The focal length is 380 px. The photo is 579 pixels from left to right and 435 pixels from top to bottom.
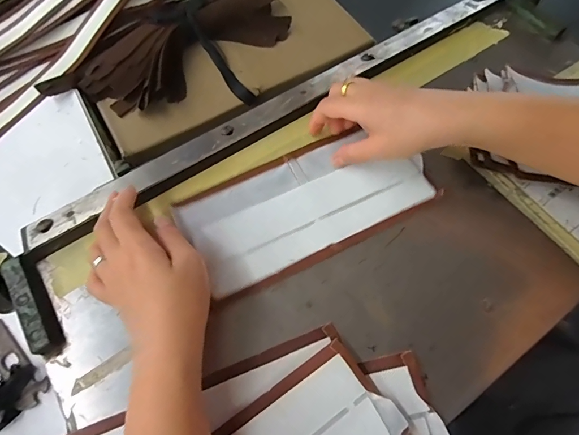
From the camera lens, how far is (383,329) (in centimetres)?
30.8

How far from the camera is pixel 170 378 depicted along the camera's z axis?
0.734 ft

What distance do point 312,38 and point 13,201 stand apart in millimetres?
509

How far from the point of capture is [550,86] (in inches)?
15.08

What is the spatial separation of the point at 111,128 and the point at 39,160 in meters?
0.102

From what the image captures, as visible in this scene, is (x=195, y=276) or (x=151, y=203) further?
(x=151, y=203)

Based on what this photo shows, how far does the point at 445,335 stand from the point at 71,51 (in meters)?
0.608

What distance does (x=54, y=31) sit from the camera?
1.783 ft

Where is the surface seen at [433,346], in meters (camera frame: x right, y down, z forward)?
(0.112, 0.101, 0.304)

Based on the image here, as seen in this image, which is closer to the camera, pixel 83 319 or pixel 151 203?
pixel 83 319

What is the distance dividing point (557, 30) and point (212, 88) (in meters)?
0.451

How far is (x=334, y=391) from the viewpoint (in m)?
0.276

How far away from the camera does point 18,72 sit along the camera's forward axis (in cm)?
52.9

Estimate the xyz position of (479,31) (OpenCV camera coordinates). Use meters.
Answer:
(0.229, -0.225, 0.457)

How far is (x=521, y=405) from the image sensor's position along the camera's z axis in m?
0.410

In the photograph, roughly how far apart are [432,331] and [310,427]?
122mm

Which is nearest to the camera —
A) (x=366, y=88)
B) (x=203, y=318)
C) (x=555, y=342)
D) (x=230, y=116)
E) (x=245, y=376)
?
(x=203, y=318)

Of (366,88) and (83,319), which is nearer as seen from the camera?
(83,319)

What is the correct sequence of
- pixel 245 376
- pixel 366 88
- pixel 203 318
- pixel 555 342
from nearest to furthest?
1. pixel 203 318
2. pixel 245 376
3. pixel 366 88
4. pixel 555 342

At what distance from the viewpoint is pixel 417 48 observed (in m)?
0.429

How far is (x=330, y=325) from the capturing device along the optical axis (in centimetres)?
30.6

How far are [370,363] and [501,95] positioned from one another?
0.227m

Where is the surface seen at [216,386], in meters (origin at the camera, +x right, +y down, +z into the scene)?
(-0.053, 0.122, 0.278)
